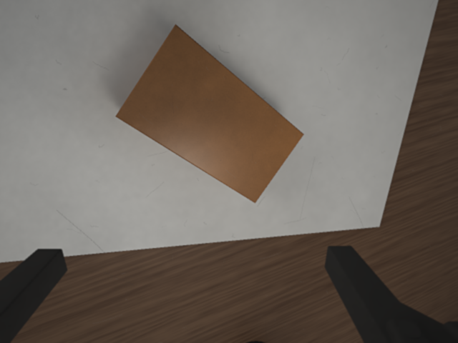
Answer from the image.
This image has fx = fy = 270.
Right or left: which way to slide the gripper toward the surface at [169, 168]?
Easy: left.
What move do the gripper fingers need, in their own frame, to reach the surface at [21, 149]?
That's 0.153m to the left, 0.005m up and 0.131m forward.
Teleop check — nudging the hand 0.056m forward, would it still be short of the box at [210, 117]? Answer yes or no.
Yes.
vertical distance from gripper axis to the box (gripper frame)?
Shift 0.032m up to line up.
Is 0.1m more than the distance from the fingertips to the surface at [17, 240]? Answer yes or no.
No.
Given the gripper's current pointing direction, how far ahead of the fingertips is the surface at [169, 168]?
0.163m.
